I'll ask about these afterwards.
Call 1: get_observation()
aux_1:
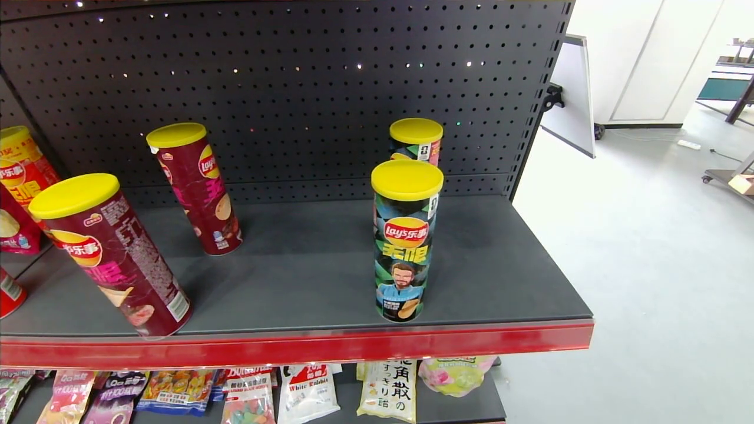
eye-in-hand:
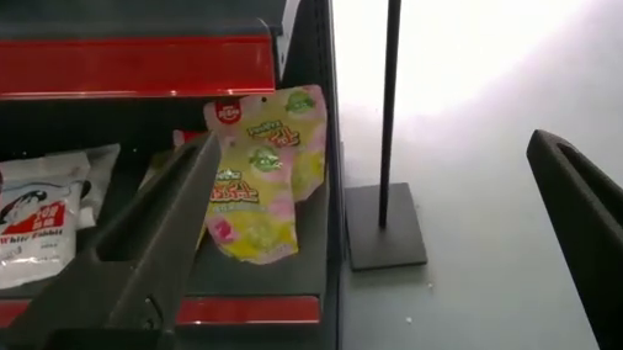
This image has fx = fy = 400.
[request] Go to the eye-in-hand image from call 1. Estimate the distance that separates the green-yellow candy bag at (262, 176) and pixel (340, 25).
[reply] around 1.51 m
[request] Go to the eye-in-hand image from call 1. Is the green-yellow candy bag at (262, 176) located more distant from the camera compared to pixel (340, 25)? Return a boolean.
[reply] false
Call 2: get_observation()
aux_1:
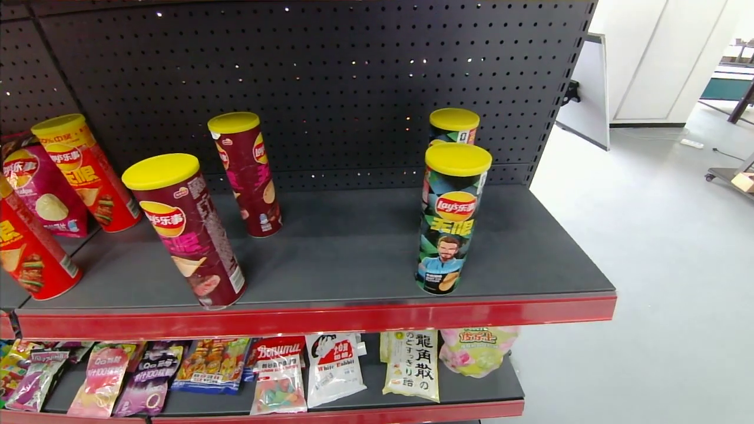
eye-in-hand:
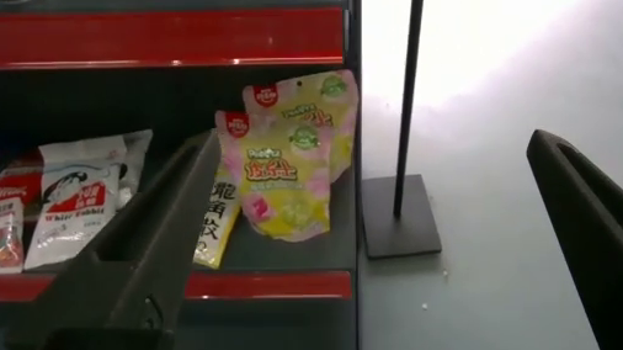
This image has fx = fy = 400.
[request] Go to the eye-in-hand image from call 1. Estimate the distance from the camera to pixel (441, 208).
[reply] around 1.29 m
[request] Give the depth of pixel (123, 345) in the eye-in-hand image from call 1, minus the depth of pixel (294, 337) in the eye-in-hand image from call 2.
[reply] -0.90 m
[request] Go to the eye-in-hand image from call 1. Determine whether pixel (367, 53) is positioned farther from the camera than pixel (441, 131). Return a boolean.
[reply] true
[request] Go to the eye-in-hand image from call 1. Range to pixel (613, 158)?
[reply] around 1.40 m
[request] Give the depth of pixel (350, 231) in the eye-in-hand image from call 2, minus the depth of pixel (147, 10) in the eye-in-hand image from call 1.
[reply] 0.36 m
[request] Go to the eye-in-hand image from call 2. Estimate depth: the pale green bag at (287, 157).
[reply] around 0.57 m
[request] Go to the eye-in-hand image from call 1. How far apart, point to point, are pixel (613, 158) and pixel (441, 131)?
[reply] around 0.64 m
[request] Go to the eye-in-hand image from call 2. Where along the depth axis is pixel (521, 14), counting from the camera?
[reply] around 1.93 m
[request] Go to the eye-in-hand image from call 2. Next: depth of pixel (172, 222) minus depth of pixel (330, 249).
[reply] around -0.55 m
